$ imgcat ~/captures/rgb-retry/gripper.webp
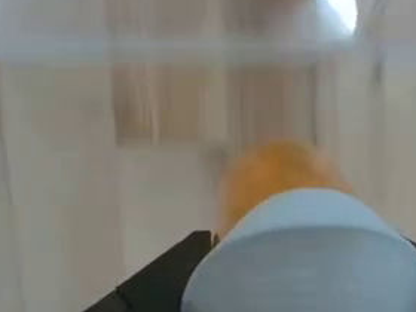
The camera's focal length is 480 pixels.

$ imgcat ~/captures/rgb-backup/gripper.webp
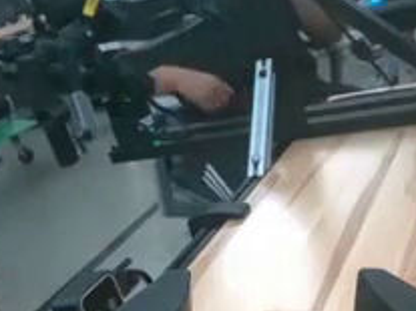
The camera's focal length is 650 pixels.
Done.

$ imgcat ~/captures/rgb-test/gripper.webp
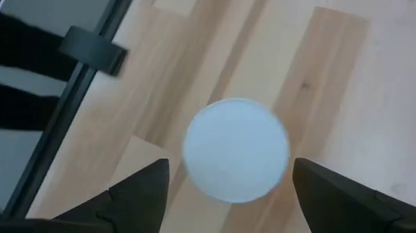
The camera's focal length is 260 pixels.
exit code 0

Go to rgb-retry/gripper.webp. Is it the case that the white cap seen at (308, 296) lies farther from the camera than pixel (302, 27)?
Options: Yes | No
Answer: No
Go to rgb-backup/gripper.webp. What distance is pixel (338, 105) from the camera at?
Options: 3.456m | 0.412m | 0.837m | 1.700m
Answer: 0.837m
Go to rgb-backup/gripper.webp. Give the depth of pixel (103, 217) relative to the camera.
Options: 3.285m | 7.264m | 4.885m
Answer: 3.285m
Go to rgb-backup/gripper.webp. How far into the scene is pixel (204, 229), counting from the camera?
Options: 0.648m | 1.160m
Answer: 0.648m
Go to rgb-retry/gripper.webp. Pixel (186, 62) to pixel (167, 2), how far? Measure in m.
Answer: 0.024m
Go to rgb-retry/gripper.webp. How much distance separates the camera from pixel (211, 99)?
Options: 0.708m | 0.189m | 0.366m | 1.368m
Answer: 0.189m
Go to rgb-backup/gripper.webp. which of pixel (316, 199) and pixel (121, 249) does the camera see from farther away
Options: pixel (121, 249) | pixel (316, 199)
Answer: pixel (121, 249)
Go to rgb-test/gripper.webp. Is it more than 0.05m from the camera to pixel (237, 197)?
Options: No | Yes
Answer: Yes
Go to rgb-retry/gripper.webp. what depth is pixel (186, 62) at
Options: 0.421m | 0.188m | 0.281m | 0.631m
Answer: 0.188m
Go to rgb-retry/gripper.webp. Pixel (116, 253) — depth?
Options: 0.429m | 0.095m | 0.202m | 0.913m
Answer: 0.202m
